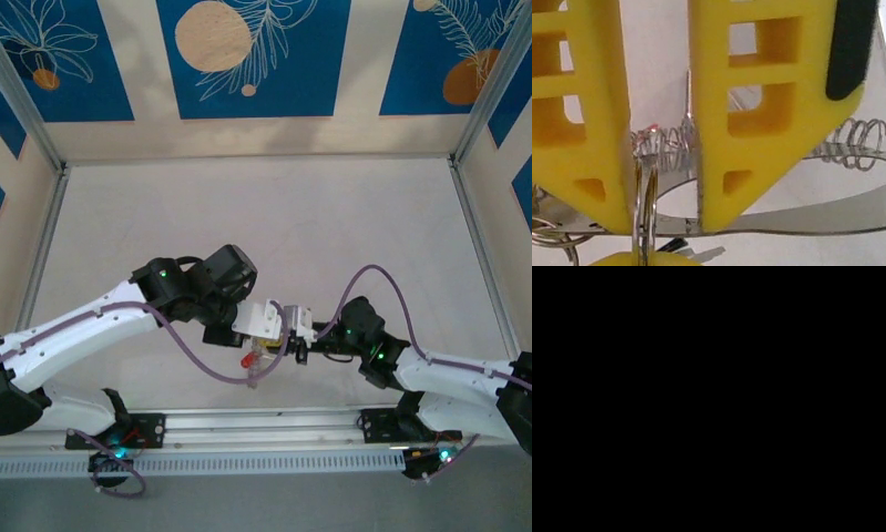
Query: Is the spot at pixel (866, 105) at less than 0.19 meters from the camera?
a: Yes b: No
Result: b
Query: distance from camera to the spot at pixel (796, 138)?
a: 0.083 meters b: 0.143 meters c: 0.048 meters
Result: a
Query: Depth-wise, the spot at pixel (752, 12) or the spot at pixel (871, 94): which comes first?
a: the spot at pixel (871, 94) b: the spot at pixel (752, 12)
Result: b
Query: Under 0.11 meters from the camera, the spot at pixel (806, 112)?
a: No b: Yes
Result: b
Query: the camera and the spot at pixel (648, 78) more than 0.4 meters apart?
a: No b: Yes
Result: a
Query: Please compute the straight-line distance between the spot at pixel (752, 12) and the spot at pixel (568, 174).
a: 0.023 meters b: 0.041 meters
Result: b
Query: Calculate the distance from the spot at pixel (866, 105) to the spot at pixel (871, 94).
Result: 0.006 meters
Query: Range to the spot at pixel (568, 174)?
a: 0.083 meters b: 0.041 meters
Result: a
